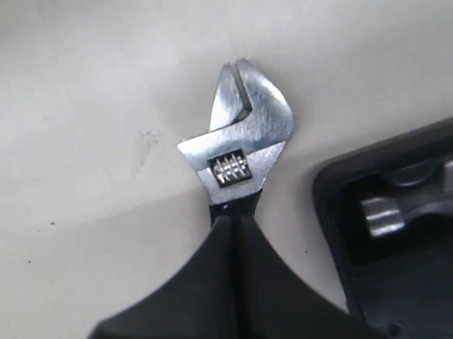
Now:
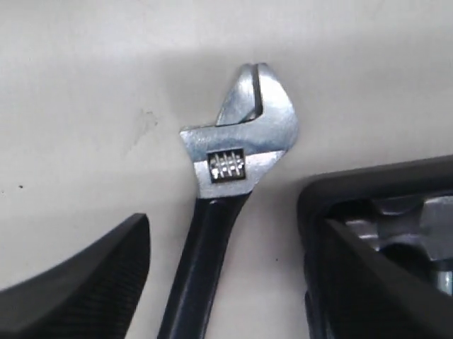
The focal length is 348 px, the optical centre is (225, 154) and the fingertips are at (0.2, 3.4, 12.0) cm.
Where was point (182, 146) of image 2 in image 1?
[183, 158]
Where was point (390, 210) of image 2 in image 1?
[407, 181]
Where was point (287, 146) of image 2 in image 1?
[286, 137]
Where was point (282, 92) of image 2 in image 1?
[269, 84]
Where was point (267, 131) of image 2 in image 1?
[260, 125]
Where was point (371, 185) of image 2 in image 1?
[382, 157]
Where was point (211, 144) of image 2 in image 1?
[209, 150]
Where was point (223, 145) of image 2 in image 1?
[221, 149]
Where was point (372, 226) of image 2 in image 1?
[391, 201]
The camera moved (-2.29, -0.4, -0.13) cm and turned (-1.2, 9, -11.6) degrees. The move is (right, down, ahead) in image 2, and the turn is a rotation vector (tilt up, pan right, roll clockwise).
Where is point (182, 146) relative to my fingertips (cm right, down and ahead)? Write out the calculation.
Same point in image 1: (183, 158)
Lens distortion: small
With the camera's turn undone = (183, 158) rotated by (1.2, -9, 11.6) degrees = (127, 136)
Shift in x = 127 − 182 = -55 px
Pixels from centre = 127 − 225 = -98 px
Depth = (focal length × move right − pixels from centre × move ahead) ÷ shift = (348 × (-2.29) − (-98) × (-0.13)) ÷ (-55) = (-796.92 − 12.74) ÷ (-55) = -809.66 ÷ (-55) = 14.7 cm
Right of the camera = (x − centre x) × depth ÷ focal length = (182 − 225) × 14.7 ÷ 348 = -1.8 cm
Down from the camera = (y − centre y) × depth ÷ focal length = (146 − 154) × 14.7 ÷ 348 = -0.3 cm
Offset = (right, down, depth) − fingertips = (-1.8, -0.3, 14.7) − (0.2, 3.4, 12.0) = (-2.0, -3.7, 2.7) cm
Between the fingers? no
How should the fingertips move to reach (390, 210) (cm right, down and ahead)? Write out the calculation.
Same point in image 1: (407, 181)
Lens distortion: small
With the camera's turn undone = (407, 181) rotated by (1.2, -9, 11.6) degrees = (335, 201)
Shift in x = 335 − 390 = -55 px
Pixels from centre = 335 − 225 = 110 px
Depth = (focal length × move right − pixels from centre × move ahead) ÷ shift = (348 × (-2.29) − 110 × (-0.13)) ÷ (-55) = (-796.92 − (-14.3)) ÷ (-55) = -782.62 ÷ (-55) = 14.2 cm
Right of the camera = (x − centre x) × depth ÷ focal length = (390 − 225) × 14.2 ÷ 348 = 6.7 cm
Down from the camera = (y − centre y) × depth ÷ focal length = (210 − 154) × 14.2 ÷ 348 = 2.3 cm
Offset = (right, down, depth) − fingertips = (6.7, 2.3, 14.2) − (0.2, 3.4, 12.0) = (6.5, -1.1, 2.2) cm
Between the fingers? no
